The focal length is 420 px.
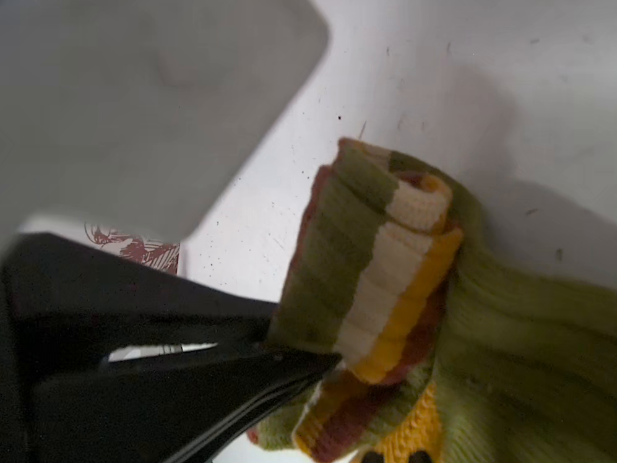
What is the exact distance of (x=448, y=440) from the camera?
10.6 cm

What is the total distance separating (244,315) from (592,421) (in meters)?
0.083

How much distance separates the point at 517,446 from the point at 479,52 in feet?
0.320

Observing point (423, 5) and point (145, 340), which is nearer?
point (145, 340)

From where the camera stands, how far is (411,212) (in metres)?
0.093

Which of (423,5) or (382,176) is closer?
(382,176)

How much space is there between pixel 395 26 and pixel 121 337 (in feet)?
0.425

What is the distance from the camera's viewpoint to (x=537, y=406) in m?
0.083

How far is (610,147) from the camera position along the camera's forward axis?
7.5cm

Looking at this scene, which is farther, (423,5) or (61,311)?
(423,5)

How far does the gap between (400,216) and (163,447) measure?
0.062m

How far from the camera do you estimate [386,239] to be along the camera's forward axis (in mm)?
98

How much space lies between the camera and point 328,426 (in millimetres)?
119

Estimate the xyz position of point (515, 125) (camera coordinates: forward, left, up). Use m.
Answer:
(0.100, -0.054, 0.026)

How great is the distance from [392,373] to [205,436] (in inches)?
1.92

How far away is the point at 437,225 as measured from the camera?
0.094 metres

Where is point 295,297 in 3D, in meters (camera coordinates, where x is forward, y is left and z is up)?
(0.113, 0.002, -0.016)

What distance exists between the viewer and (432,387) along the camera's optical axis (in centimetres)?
11.3

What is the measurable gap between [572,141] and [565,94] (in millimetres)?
11

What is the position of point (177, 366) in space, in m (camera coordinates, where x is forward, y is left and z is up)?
(0.093, 0.025, -0.026)

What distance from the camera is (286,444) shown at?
13.0 centimetres
